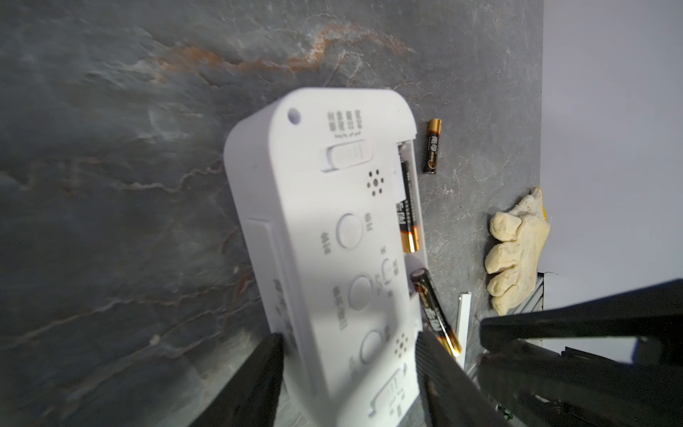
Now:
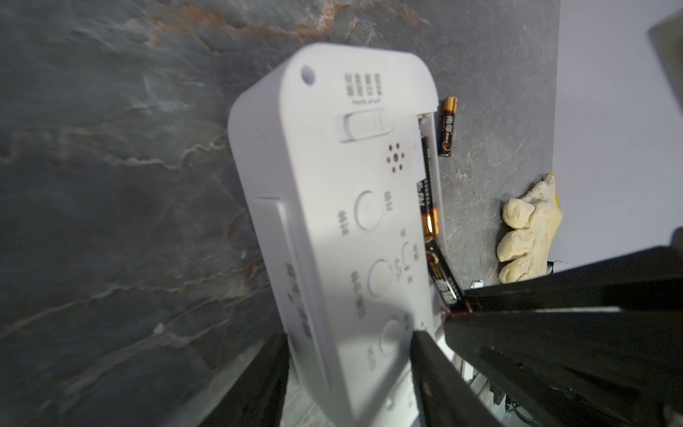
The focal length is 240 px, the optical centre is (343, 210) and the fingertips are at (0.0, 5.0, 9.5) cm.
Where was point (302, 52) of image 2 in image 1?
[289, 95]
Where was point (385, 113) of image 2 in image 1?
[366, 144]
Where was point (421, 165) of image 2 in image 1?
[400, 188]
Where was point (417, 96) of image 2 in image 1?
[396, 127]
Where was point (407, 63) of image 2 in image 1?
[386, 99]
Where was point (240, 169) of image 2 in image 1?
[234, 191]
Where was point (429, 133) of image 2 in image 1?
[409, 158]
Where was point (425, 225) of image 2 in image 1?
[405, 242]
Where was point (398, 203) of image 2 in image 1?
[378, 223]
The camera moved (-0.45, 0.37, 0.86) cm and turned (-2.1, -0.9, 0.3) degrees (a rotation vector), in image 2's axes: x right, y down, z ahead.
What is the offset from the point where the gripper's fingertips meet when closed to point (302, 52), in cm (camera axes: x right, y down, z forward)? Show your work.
In image 1: (289, 95)
Lens distortion: small
Without the rotation = (289, 95) rotated by (2.1, 0.9, -0.3) degrees = (291, 85)
Disparity in y = 85 - 52 = 33 px
Pixels from centre = 85 - 210 = -125 px
Depth = (focal length × move down - pixels from centre × move ahead) / disparity = (240 × 0.37 - (-125) × 0.86) / 33 = (88.8 - (-107.5)) / 33 = 196.3 / 33 = 5.9 cm
Right of the camera ≈ -1.0 cm
Down from the camera ≈ -3.7 cm
Offset = (right, down, depth) - fingertips = (-1.0, -3.7, 5.9) - (0.0, 5.0, 9.5) = (-1.0, -8.7, -3.6) cm
Would closing now pinch that exact spot? no
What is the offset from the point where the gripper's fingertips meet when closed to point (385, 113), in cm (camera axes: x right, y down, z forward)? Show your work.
In image 1: (366, 144)
Lens distortion: small
Without the rotation = (366, 144) rotated by (2.1, 0.9, -0.3) degrees = (370, 134)
Disparity in y = 134 - 113 = 21 px
Pixels from centre = 134 - 210 = -76 px
Depth = (focal length × move down - pixels from centre × move ahead) / disparity = (240 × 0.37 - (-76) × 0.86) / 21 = (88.8 - (-65.36)) / 21 = 154.16 / 21 = 7.3 cm
Right of the camera ≈ 1.3 cm
Down from the camera ≈ -2.8 cm
Offset = (right, down, depth) - fingertips = (1.3, -2.8, 7.3) - (0.0, 5.0, 9.5) = (1.3, -7.8, -2.2) cm
Would closing now pinch that exact spot? no
